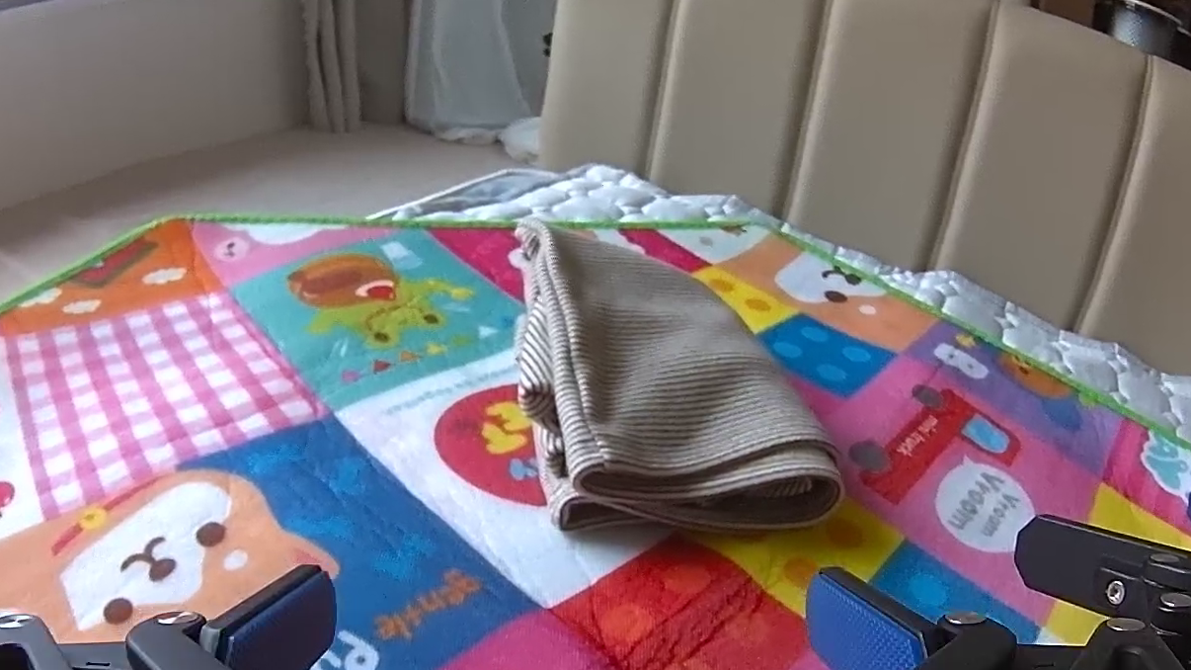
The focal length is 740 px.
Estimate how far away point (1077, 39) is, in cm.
57.4
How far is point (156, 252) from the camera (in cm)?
55.5
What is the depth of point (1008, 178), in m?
0.668
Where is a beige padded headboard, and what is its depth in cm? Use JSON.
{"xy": [919, 122], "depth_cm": 70.1}
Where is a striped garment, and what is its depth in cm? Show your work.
Location: (656, 403)
Endpoints: (519, 376), (784, 376)
Apparent size = 784 - 519 = 265 px
Actual size: about 14.9 cm
Distance = focal length * actual size / apparent size = 740 * 14.9 / 265 = 41.6 cm
